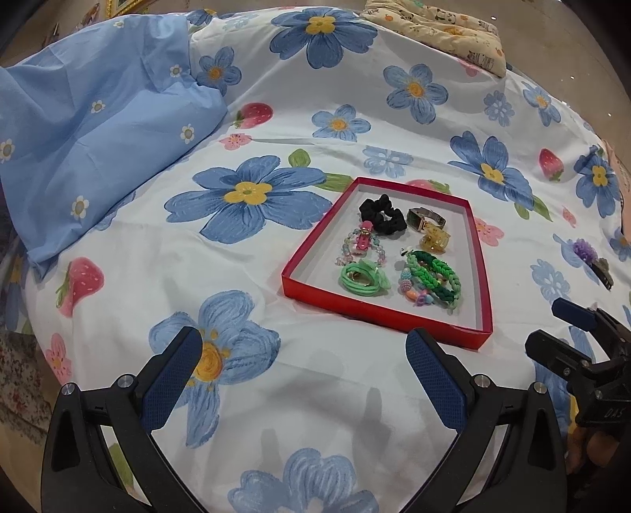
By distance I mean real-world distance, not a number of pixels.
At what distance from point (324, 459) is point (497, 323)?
21.9 centimetres

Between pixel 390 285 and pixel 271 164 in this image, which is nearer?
pixel 390 285

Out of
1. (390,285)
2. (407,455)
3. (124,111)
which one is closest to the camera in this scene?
(407,455)

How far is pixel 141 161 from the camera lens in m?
0.40

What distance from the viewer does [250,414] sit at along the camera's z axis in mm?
132

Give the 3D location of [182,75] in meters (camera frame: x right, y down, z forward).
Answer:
(-0.391, -0.590, 0.536)

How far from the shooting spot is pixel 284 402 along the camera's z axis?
13.8 cm

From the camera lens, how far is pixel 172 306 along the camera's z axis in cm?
22.0

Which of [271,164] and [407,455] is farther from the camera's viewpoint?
[271,164]

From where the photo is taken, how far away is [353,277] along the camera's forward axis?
259 millimetres

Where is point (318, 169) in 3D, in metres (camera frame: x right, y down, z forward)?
(0.029, -0.179, 0.460)

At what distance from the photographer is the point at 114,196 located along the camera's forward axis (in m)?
0.36

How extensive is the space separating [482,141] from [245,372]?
739 mm

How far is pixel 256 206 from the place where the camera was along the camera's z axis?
372 millimetres

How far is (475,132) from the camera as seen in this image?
47.1 centimetres

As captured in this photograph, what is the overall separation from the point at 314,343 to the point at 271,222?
0.695 ft

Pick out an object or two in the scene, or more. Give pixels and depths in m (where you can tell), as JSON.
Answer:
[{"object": "blue pillow", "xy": [91, 130]}, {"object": "pink clip", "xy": [364, 239], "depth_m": 0.306}, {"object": "watch", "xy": [426, 219]}, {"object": "flowered bedsheet", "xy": [276, 118], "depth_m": 0.574}, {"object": "green hair tie", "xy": [364, 278]}, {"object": "black scrunchie", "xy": [381, 215]}]

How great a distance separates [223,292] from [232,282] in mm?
25
